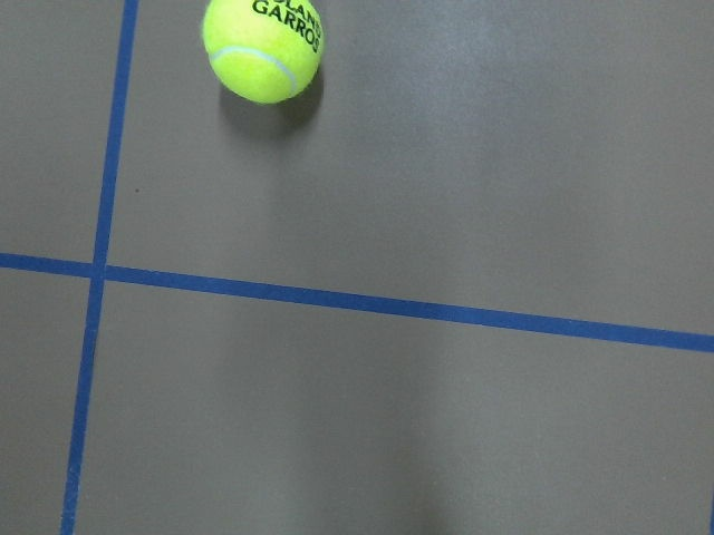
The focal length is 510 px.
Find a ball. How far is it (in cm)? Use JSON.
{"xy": [263, 45], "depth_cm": 27.9}
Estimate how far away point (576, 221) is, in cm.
31.7
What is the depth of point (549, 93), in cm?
32.2
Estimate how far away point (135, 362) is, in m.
0.348
